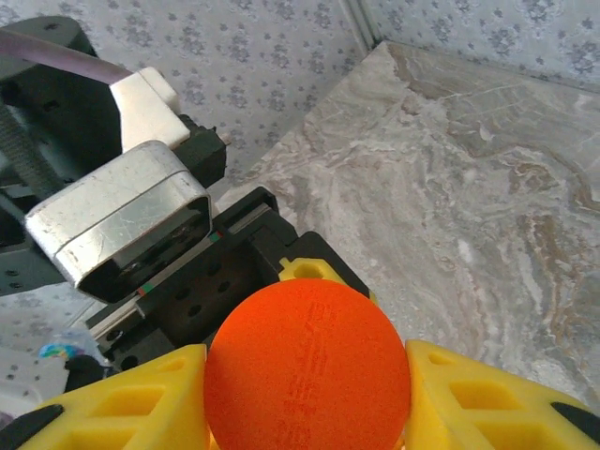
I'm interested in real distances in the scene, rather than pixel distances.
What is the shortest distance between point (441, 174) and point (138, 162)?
47.5cm

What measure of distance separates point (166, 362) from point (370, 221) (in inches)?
18.32

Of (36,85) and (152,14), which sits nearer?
(36,85)

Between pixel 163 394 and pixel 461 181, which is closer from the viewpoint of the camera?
pixel 163 394

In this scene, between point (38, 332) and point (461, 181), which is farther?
point (38, 332)

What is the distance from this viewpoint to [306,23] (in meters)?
0.71

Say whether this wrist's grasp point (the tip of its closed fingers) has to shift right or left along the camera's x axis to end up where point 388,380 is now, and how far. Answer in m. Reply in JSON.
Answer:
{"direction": "right", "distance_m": 0.018}

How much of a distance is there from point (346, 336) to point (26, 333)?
91.4cm

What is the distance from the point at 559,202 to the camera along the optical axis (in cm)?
40.9

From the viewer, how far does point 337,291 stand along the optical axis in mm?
89

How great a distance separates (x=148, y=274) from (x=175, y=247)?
0.042ft

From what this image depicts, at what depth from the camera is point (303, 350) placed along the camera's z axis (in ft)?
0.27

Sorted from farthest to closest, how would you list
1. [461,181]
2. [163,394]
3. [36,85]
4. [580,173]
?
[461,181] > [580,173] > [36,85] > [163,394]

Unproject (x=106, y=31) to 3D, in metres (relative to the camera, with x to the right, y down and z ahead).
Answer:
(-0.303, -0.301, 0.563)

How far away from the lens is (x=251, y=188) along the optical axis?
0.70 metres

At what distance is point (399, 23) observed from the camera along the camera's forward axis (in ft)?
2.25

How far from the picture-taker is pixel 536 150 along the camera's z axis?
1.490 feet

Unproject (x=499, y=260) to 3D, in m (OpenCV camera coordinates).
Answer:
(0.223, 0.039, 0.410)

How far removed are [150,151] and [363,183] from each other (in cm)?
49.2

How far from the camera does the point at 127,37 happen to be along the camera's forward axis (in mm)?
580

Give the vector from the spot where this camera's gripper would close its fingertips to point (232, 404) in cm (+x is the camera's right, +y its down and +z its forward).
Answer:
(-1.6, 0.3, -1.5)

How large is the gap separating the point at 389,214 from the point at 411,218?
33 mm

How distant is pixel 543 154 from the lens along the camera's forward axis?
0.45m

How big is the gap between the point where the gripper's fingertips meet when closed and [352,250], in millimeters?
429

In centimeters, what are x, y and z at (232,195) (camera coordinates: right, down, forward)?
(-13.7, -5.9, 72.7)

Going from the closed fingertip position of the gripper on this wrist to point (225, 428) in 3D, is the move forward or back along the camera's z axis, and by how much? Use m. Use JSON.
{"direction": "back", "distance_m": 0.017}

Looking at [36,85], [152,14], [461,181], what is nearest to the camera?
[36,85]
